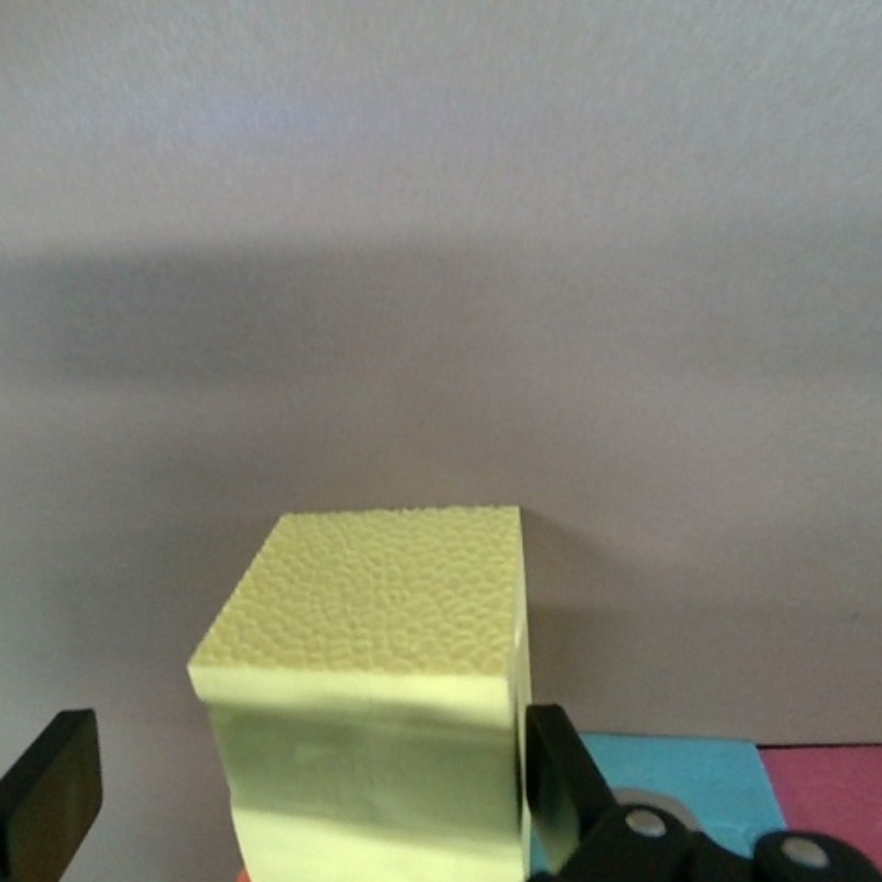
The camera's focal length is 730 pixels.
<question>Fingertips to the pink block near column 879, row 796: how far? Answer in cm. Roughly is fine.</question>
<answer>13 centimeters.</answer>
